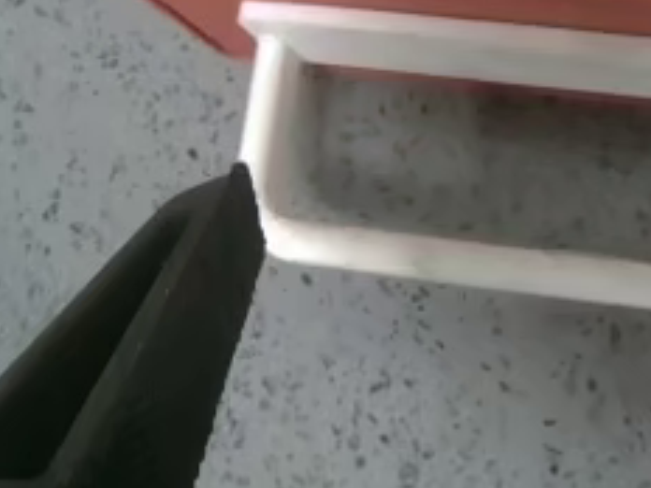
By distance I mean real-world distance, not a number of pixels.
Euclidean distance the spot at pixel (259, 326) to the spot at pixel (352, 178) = 4.6 cm
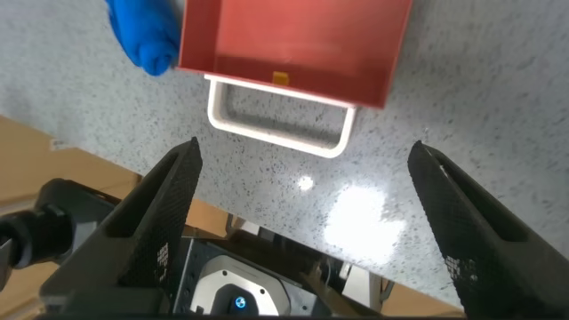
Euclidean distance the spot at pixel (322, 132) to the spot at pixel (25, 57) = 46.8 cm
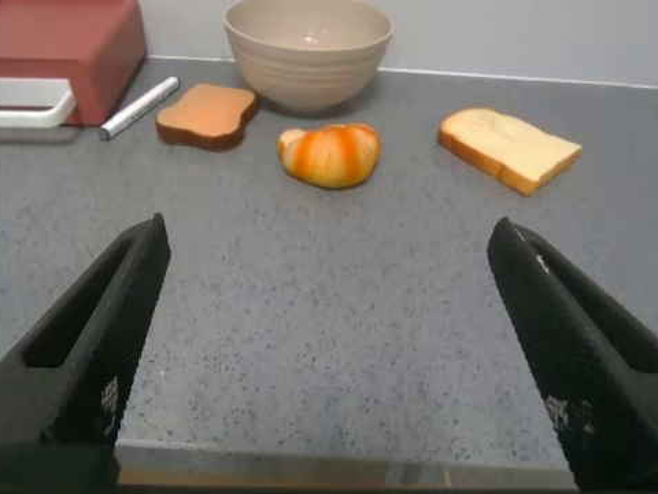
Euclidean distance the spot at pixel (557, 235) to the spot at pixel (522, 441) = 21.5 cm
